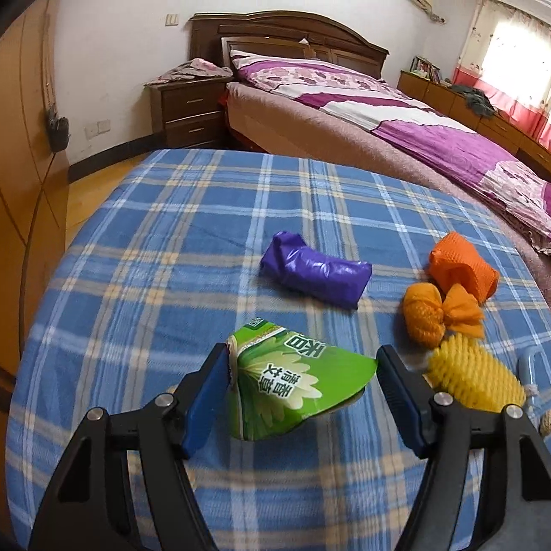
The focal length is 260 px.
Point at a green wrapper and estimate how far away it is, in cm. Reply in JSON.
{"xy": [289, 377], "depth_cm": 9.8}
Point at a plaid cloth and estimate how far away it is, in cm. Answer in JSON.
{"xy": [157, 278], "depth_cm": 17.2}
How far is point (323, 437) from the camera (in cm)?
12.7
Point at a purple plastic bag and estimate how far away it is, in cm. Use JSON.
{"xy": [332, 280], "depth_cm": 17.7}
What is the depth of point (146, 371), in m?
0.129
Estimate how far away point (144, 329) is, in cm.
14.6
